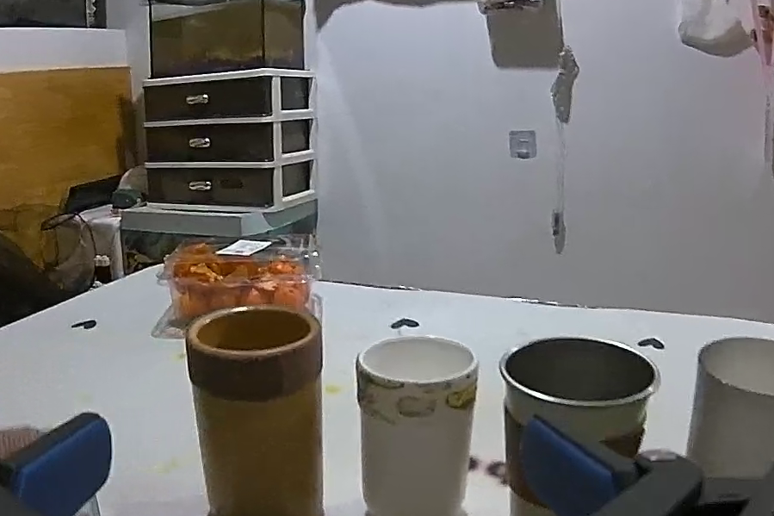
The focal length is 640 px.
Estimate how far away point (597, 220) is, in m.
1.217
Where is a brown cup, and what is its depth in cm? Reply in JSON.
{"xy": [253, 359], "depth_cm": 30.6}
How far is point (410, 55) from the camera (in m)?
1.310
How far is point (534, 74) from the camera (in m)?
1.203
